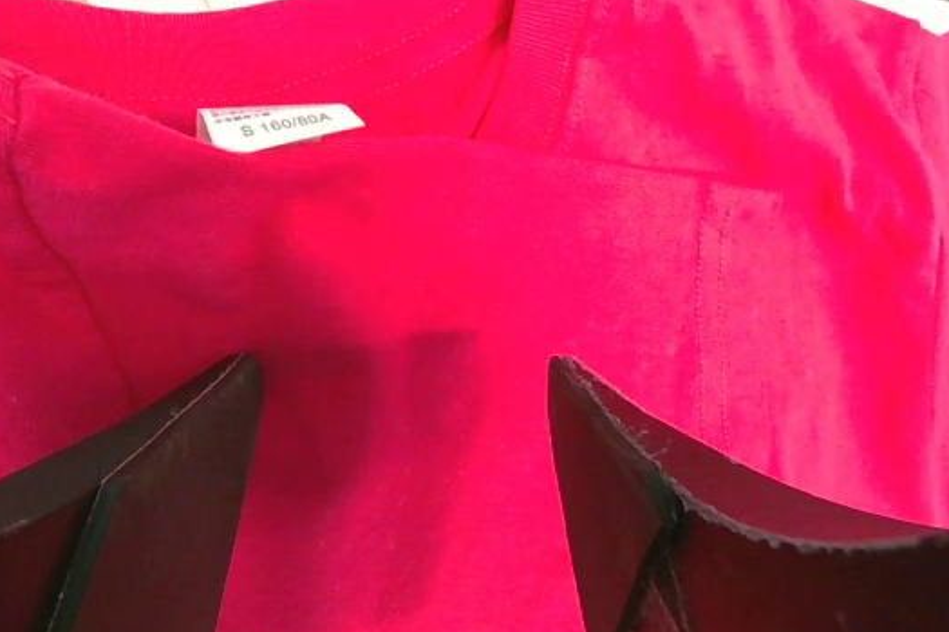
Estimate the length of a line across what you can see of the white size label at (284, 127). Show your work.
Real size ~ 3.4 cm
Opposite edges: (197, 131), (362, 124)
Apparent size = sqrt((362 - 197)**2 + (131 - 124)**2) = 165 px
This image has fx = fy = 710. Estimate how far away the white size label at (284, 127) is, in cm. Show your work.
Depth = focal length * real size / apparent size = 710 * 3.4 / 165 = 14.6 cm
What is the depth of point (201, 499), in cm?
10.9
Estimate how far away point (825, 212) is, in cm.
21.6
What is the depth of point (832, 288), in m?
0.224
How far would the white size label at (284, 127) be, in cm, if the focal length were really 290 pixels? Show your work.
Depth = focal length * real size / apparent size = 290 * 3.4 / 165 = 6.0 cm
